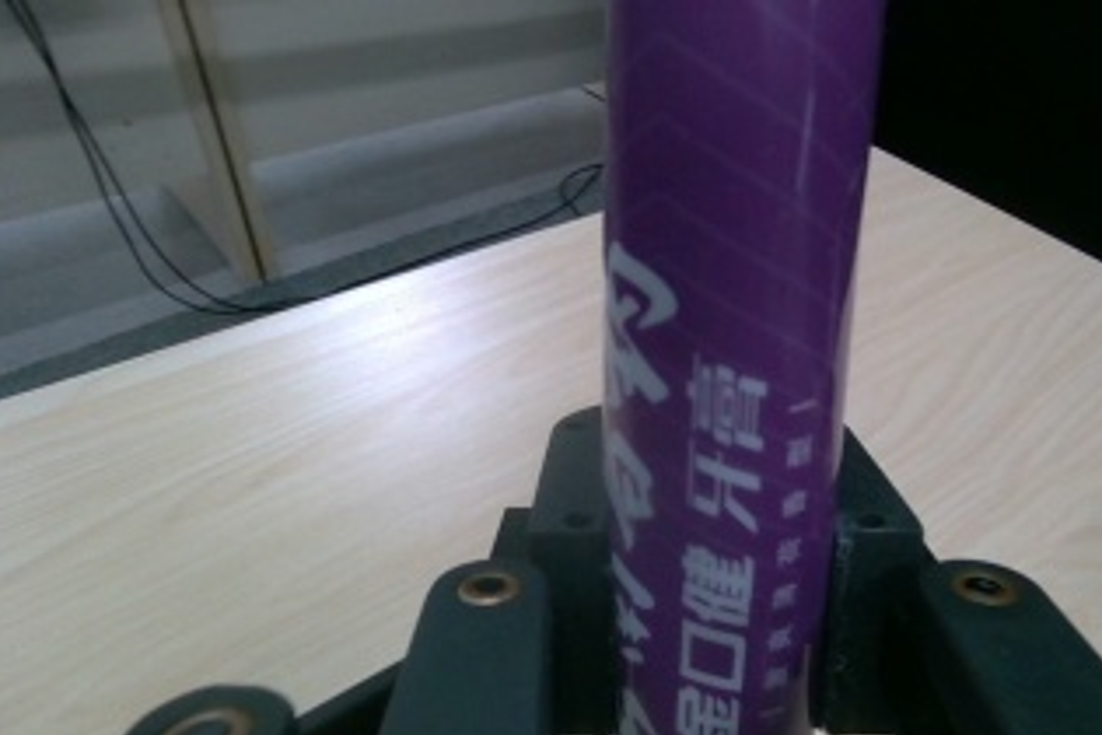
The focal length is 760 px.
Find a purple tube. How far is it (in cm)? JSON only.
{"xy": [739, 78], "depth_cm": 5.8}
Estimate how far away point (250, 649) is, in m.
0.273
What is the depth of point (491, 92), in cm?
155.7
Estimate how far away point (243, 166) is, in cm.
130.9
